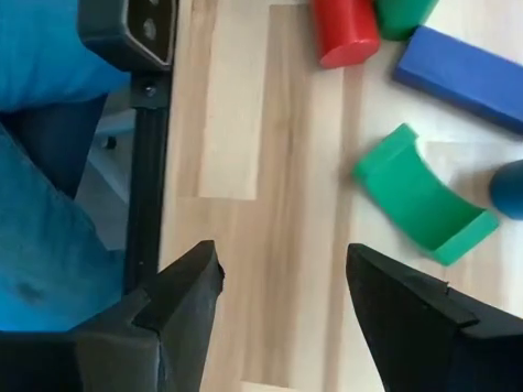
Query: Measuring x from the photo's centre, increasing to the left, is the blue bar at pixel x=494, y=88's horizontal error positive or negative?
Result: negative
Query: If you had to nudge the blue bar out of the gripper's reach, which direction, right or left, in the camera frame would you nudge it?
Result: right
